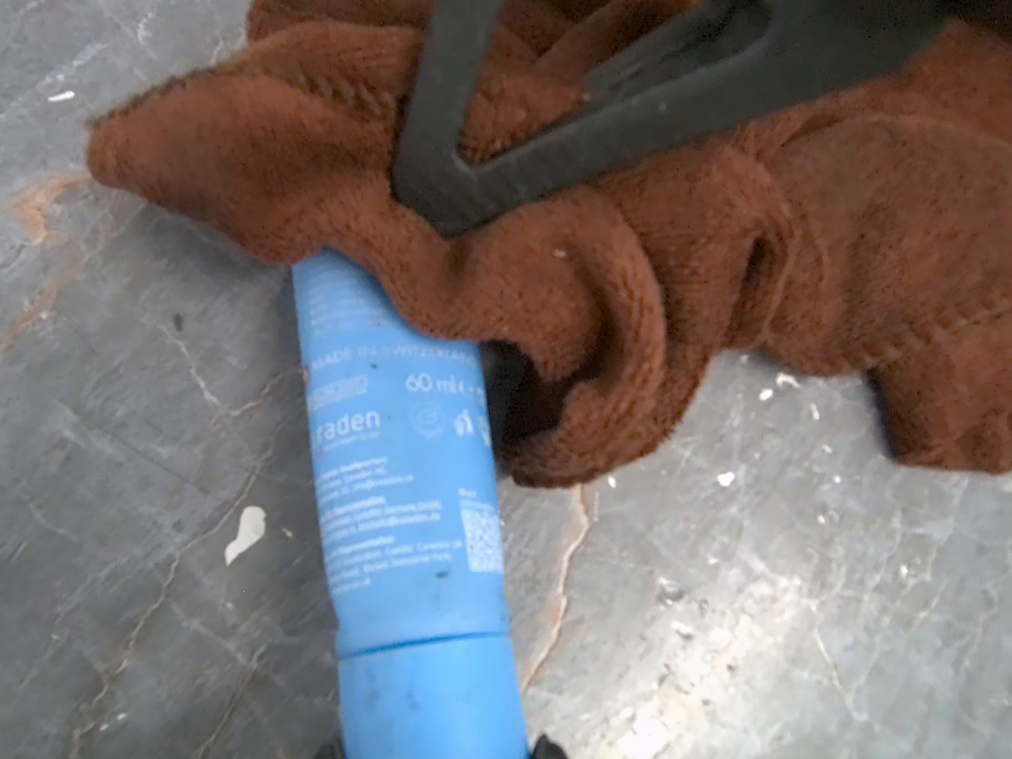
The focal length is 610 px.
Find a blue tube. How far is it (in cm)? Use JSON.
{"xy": [432, 718], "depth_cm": 8.3}
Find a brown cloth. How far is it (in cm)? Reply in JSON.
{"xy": [911, 230], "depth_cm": 13.1}
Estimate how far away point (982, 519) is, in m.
0.139
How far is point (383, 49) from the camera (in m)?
0.107
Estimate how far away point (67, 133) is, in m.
0.139
